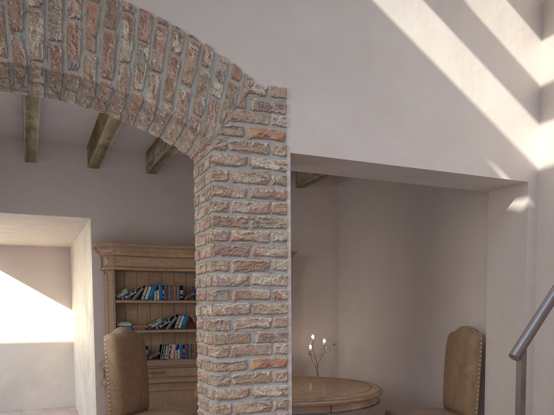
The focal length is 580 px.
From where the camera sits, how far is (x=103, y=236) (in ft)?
18.9

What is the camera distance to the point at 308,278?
654 cm

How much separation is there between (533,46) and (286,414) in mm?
2998

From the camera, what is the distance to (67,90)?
3.20 metres

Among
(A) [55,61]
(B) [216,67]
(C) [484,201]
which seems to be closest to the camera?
(A) [55,61]

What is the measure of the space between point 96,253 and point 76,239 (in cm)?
179

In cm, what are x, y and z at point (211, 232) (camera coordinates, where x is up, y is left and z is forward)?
(-14, 35, 319)

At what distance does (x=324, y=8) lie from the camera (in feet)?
11.9

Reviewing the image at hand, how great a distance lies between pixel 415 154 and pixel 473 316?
1.58 meters

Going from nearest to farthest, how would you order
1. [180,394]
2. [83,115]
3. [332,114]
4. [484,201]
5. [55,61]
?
[55,61] < [332,114] < [484,201] < [83,115] < [180,394]

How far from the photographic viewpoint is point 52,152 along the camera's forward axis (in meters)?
5.74

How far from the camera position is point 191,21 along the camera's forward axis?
3306mm

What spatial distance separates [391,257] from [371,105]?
2.36m

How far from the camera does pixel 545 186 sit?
406 cm

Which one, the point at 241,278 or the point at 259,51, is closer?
the point at 241,278

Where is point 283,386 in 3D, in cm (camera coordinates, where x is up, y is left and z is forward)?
(-99, -3, 316)

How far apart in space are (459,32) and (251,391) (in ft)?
8.56

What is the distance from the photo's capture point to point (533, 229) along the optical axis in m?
4.06

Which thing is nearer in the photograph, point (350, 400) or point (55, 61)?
point (55, 61)

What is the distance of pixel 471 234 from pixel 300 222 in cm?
231

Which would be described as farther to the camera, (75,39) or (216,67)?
(216,67)

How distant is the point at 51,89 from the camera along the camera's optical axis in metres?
3.21

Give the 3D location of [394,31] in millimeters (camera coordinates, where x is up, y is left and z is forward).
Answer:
(1016, -706, 3804)
